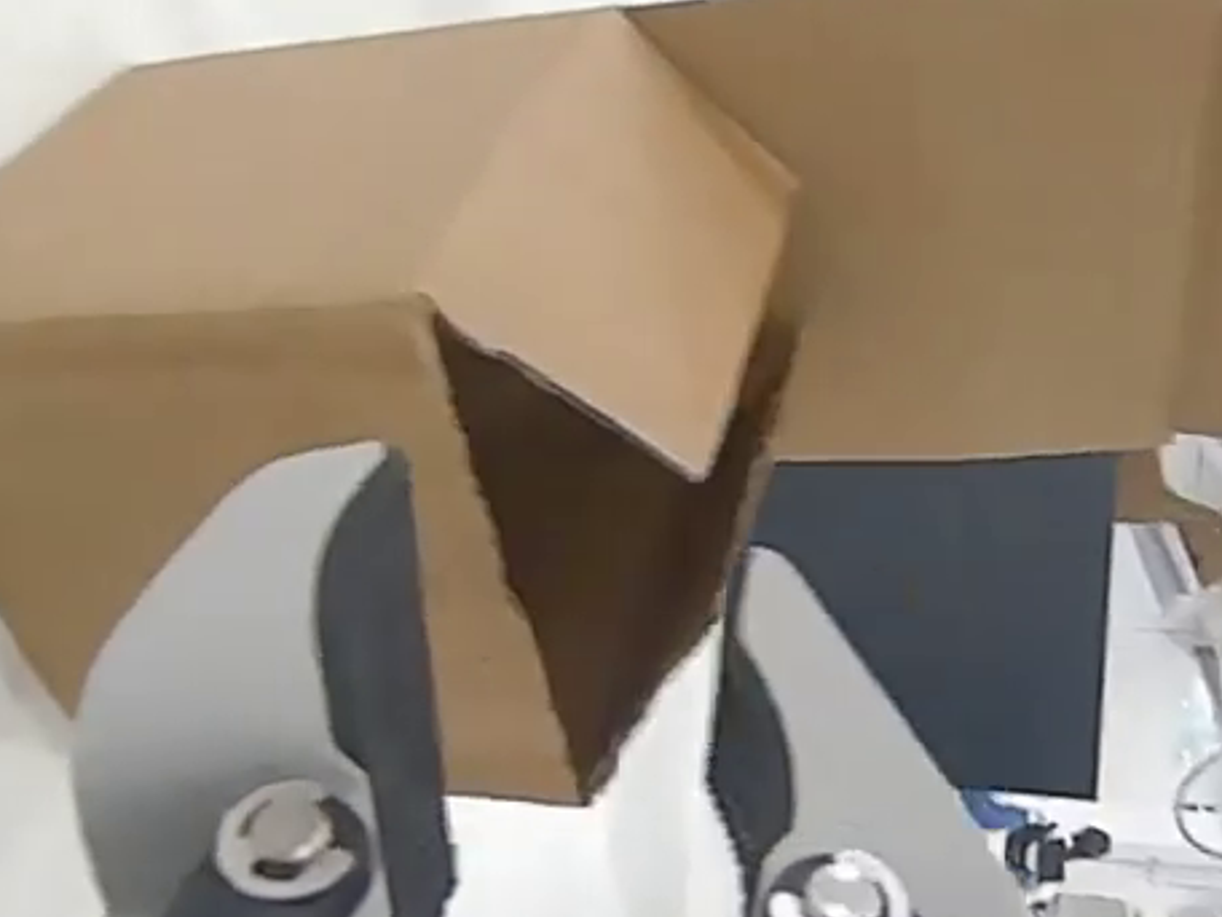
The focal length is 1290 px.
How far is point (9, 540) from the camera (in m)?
0.163
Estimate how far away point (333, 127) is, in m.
0.162
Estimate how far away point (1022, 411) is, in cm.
20.5
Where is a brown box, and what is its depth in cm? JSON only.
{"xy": [601, 261], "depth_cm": 14.9}
